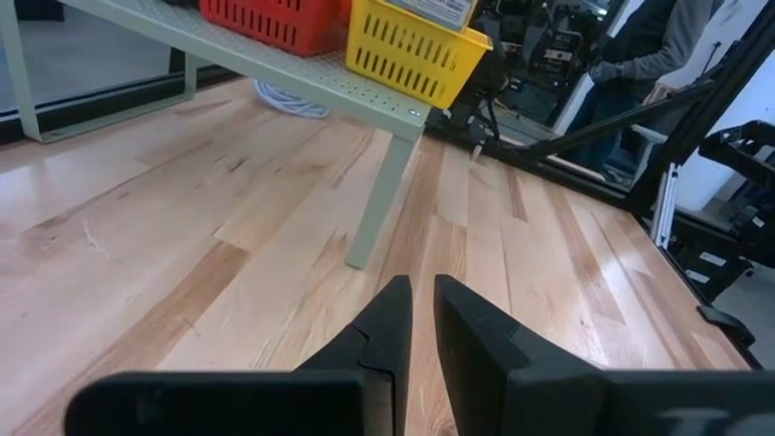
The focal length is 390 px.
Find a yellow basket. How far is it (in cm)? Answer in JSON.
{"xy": [407, 52], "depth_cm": 29.5}
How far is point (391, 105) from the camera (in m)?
0.276
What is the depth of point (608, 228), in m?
0.617
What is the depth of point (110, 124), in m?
0.399
